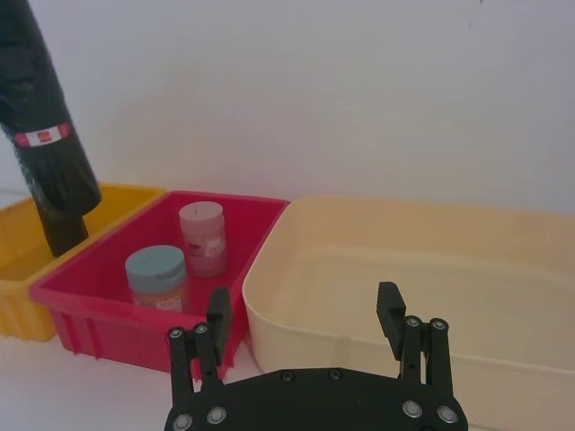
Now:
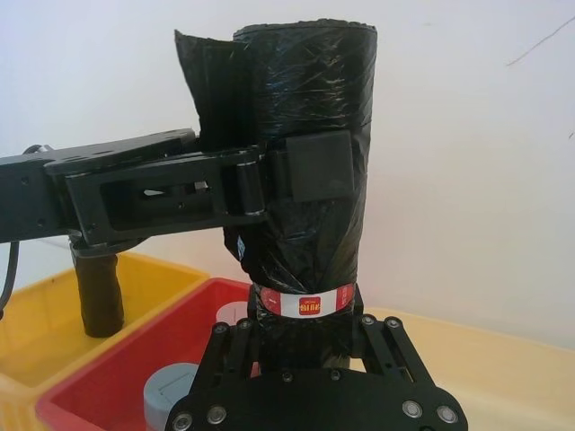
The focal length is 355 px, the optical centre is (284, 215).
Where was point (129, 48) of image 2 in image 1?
out of view
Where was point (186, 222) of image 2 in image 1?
moved
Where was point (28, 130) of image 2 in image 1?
out of view
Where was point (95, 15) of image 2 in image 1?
out of view
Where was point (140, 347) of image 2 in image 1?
[112, 247]
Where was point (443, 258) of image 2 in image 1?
[371, 145]
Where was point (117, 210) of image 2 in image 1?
moved
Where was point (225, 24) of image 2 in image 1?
out of view
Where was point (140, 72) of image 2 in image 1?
out of view
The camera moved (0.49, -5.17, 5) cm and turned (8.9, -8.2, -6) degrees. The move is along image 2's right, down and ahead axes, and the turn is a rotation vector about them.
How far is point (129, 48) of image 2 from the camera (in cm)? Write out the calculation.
Match in image 1: out of view, so can't triangulate
Depth ≈ 48.5 cm
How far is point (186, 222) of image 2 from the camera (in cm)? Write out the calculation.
Match in image 1: it moved, so can't triangulate
Depth ≈ 10.7 cm
